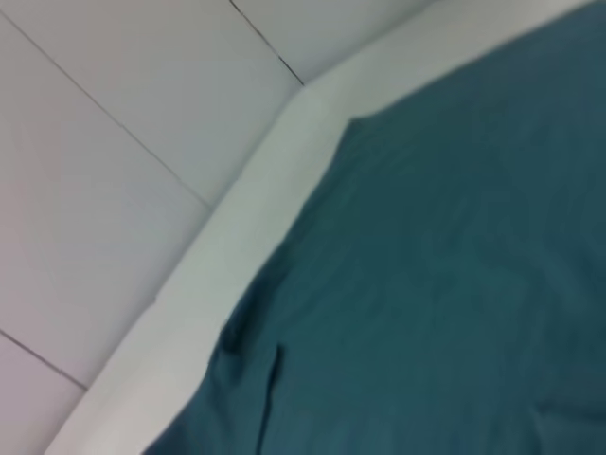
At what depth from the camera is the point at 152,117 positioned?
3.376 ft

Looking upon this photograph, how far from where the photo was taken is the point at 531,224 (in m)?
0.40

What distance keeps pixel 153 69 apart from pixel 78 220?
0.32 m

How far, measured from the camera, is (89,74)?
38.03 inches

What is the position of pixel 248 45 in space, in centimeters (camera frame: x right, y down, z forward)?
(-12.3, -38.1, 119.3)

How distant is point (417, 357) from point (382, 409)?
42mm

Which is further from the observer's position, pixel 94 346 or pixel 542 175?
pixel 94 346

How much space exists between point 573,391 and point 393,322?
160 mm

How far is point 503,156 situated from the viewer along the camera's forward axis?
48.7 cm

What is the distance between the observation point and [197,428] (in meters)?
0.52

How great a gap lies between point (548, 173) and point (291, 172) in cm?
50.0

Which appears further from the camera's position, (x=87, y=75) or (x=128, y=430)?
(x=87, y=75)

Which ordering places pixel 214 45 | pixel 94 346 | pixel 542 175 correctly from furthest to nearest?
pixel 214 45, pixel 94 346, pixel 542 175

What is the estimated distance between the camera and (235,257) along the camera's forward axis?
79.9 cm

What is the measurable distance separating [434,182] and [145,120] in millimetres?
646

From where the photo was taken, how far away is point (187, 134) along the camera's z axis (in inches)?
42.12

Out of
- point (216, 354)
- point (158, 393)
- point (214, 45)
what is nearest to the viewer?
point (216, 354)

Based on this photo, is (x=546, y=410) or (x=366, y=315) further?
(x=366, y=315)

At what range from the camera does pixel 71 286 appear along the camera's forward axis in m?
0.90

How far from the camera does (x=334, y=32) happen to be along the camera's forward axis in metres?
1.12

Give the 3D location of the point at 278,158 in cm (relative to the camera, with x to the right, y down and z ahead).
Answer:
(-5.0, -12.3, 98.5)

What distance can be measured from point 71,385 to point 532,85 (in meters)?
0.75

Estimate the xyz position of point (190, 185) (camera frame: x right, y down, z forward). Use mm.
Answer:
(-216, -83, 1059)
